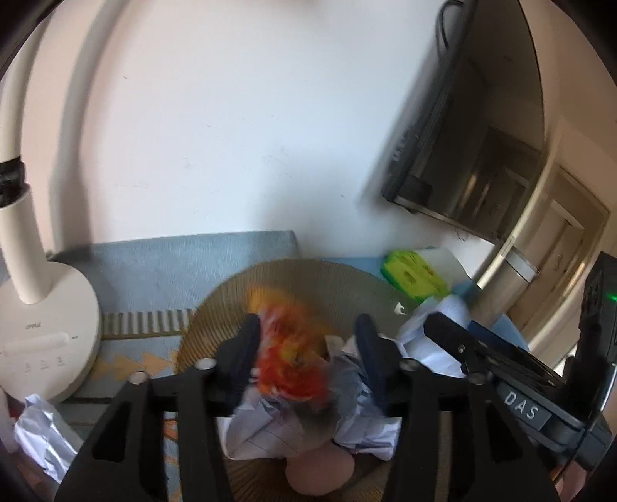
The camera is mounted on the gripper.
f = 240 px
> Distance from camera: which is greater, the crumpled paper at (270, 428) or the woven basket at (346, 278)? Return JSON.
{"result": "woven basket"}
> Depth check: which is nearer the camera, the spot at (190, 227) or the spot at (276, 440)? Return JSON.
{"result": "spot at (276, 440)"}
> I'd like the distance from the camera to the spot at (368, 246). Give it in cm. Return JSON.
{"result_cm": 45.7}
